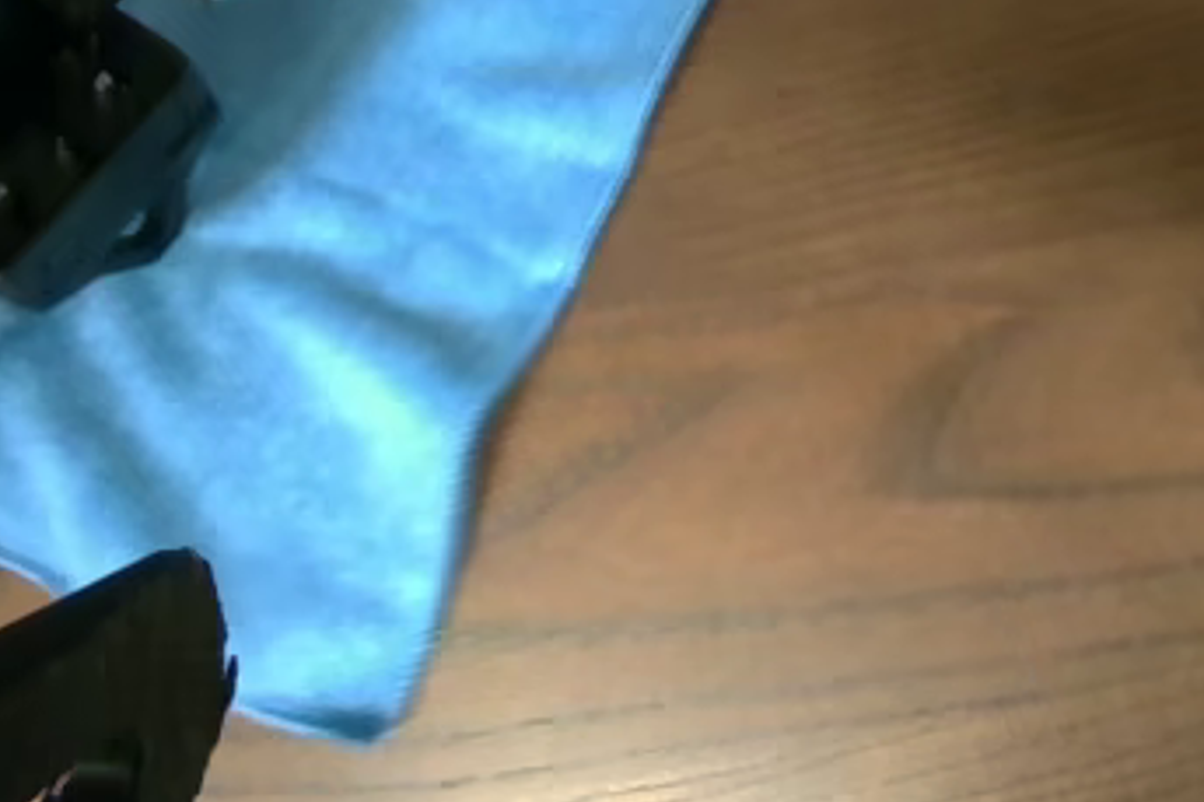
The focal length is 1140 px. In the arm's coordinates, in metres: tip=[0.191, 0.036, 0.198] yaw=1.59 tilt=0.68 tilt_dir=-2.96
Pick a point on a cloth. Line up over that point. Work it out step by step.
Cloth: at (236, 411)
Where the gripper would land: (876, 566)
Error right in the image ~ -0.182 m
Error up in the image ~ 0.041 m
Image right, in the arm's axes = (cos(yaw), sin(yaw)) = (cos(1.59), sin(1.59)) = (-0.019, 1.000)
Image up, in the arm's axes = (-sin(yaw), cos(yaw)) = (-1.000, -0.019)
Move = error right * image right + error up * image up = -0.182 * (-0.019, 1.000) + 0.041 * (-1.000, -0.019) = (-0.038, -0.183) m
Target = tip + move = (0.191, 0.036) + (-0.038, -0.183) = (0.153, -0.147) m
Length of the move = sqrt((-0.038)**2 + (-0.183)**2) = 0.187 m
Lined up to begin with (within 0.02 m)? 0.187 >= 0.02, so no
